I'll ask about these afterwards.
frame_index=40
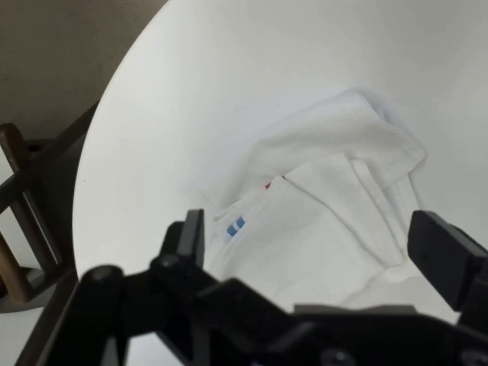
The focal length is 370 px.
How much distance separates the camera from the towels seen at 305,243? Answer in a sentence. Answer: From the viewpoint of this photo, the towels seen at 305,243 are 0.403 m away.
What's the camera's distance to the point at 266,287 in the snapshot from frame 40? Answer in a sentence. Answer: The photo places the point at 266,287 in the snapshot from frame 40 at a depth of 0.426 m.
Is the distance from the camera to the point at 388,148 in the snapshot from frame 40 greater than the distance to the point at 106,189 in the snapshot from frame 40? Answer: no
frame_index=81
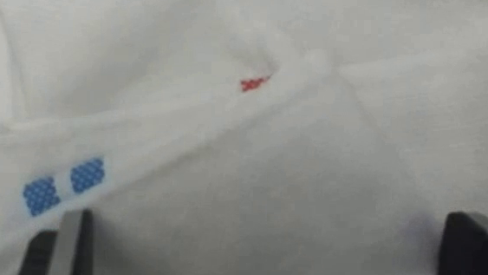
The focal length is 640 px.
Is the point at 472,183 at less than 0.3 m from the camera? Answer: yes
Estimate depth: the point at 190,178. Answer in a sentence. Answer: The point at 190,178 is at a depth of 0.160 m.
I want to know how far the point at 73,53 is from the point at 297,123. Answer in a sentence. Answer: The straight-line distance between the point at 73,53 and the point at 297,123 is 0.070 m.
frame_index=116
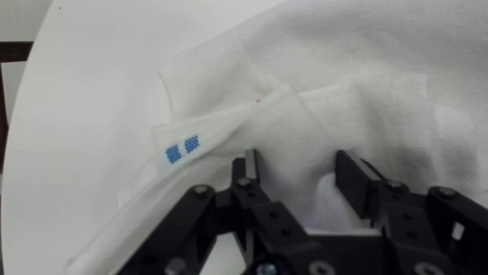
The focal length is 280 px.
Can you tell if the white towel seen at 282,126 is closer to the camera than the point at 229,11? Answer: yes
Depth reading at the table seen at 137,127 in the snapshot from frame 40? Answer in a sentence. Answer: Relative to the camera, the table seen at 137,127 in the snapshot from frame 40 sits at a depth of 0.428 m.
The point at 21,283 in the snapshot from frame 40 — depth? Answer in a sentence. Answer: The distance from the camera to the point at 21,283 in the snapshot from frame 40 comes out to 0.749 m.
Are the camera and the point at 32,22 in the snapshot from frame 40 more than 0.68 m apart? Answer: yes
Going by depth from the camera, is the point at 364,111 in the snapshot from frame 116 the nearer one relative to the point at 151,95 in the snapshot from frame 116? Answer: yes
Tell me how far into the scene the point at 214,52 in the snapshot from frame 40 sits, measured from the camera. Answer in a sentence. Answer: The camera sees the point at 214,52 in the snapshot from frame 40 at a depth of 0.385 m.
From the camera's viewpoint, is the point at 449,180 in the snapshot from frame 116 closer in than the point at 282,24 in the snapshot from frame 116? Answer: yes
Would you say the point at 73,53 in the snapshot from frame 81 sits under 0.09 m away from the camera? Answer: no
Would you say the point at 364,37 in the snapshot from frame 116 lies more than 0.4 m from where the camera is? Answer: no
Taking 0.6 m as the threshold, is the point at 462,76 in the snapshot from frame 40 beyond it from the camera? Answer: no
